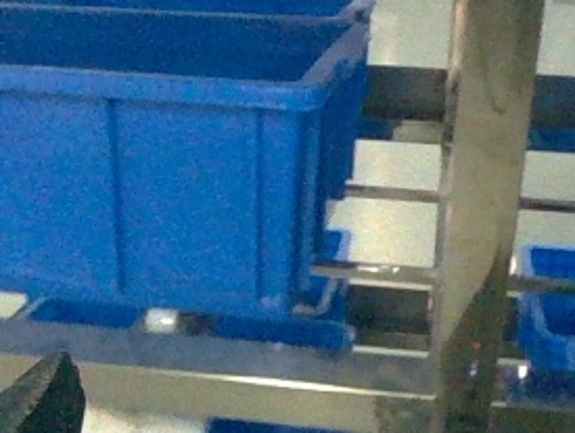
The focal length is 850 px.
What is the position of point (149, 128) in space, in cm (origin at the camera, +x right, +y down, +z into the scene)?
(-8.9, -5.8, 56.2)

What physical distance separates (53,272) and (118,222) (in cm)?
6.9

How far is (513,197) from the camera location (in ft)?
1.46

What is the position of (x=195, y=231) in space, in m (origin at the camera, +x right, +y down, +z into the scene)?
(-0.061, 0.010, 0.582)

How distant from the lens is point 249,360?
22.62 inches

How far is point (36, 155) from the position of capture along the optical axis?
58.7 centimetres

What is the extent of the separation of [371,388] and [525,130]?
8.29 inches

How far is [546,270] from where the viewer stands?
4.343 ft

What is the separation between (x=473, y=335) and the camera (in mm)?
498

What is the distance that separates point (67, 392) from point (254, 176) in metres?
0.46

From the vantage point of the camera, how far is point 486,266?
0.47 m

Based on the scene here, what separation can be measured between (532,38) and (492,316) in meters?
0.17

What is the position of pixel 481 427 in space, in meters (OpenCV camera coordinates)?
(0.124, 0.135, 0.536)

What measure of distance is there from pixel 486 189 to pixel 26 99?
312 millimetres

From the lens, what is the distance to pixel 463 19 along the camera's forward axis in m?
0.40

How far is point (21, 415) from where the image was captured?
8.7 centimetres

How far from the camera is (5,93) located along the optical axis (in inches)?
22.61
